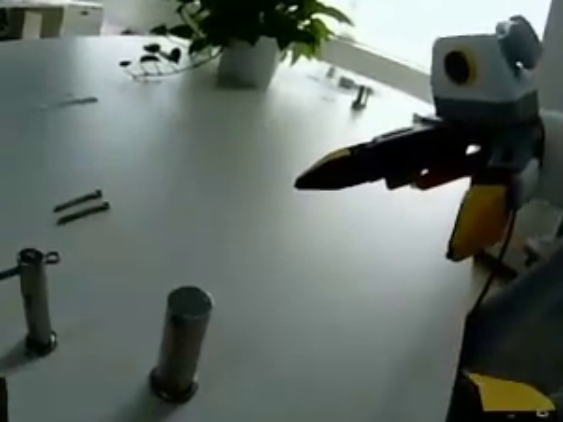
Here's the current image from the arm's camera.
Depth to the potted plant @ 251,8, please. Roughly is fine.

76 cm

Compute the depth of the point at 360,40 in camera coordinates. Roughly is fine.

240 cm

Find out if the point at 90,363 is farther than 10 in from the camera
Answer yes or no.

no

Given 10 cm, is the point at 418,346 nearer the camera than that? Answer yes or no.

no

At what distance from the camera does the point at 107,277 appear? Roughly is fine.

24 cm

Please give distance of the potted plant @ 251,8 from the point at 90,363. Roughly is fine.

78 cm

